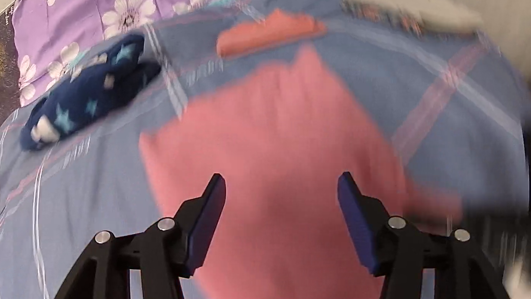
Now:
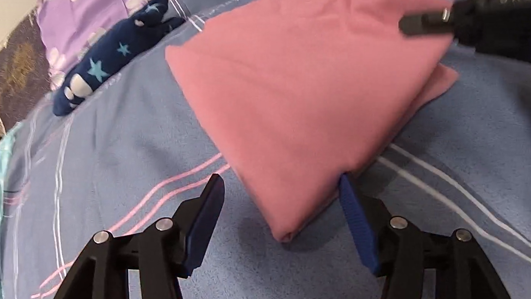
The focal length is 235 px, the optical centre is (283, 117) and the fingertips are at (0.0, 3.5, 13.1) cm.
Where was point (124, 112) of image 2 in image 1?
[100, 209]
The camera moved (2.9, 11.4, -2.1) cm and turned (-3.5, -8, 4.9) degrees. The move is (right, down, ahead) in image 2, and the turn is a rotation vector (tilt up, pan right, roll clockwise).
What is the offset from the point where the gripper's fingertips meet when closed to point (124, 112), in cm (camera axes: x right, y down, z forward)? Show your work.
Same point in image 1: (100, 209)
Lens distortion: too large to triangulate
Estimated depth ≈ 24.1 cm
Right of the camera ≈ -19.6 cm
Down from the camera ≈ -0.7 cm
From the fingertips = (right, down, depth) - fingertips = (-19.6, -0.7, 24.1) - (0.0, 3.5, 13.1) = (-19.6, -4.2, 11.0) cm
Between the fingers? no
